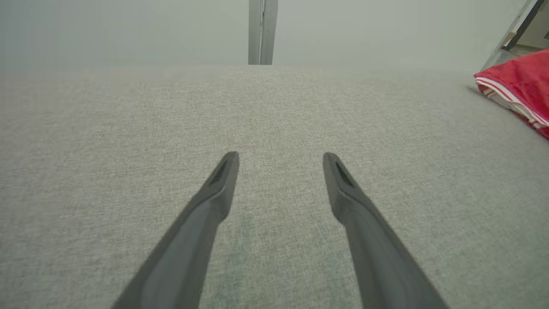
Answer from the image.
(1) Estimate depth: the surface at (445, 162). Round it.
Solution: 20 cm
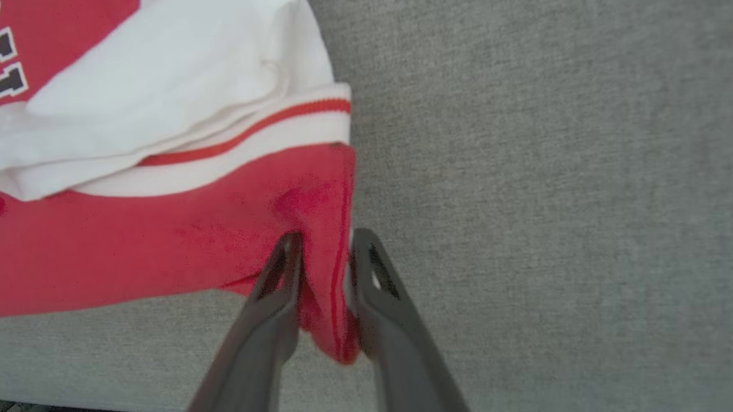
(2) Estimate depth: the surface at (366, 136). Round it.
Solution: 13 cm
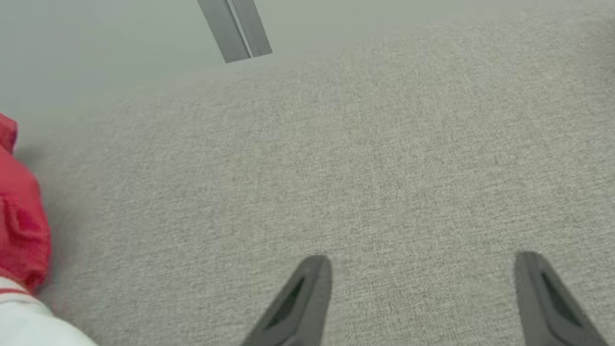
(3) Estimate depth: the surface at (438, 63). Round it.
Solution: 32 cm
